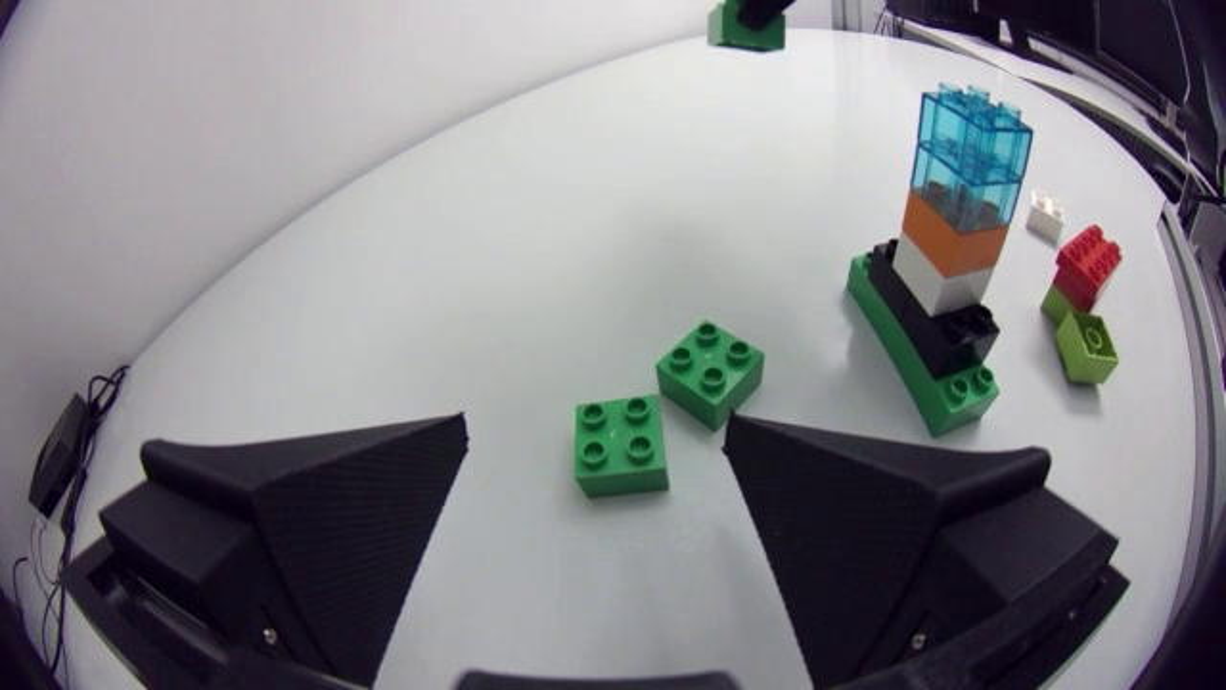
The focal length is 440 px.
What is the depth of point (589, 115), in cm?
46.0
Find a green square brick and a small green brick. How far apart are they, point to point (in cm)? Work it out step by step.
Green square brick: pixel (619, 432), depth: about 15.3 cm
Small green brick: pixel (730, 35), depth: about 16.1 cm
Offset across the image: about 17.6 cm
Depth offset = 16.1 - 15.3 = 0.8 cm
Distance = sqrt(offset across the image^2 + depth offset^2) = sqrt(17.6^2 + 0.8^2) = 17.6 cm
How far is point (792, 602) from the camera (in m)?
0.069
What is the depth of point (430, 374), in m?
0.221
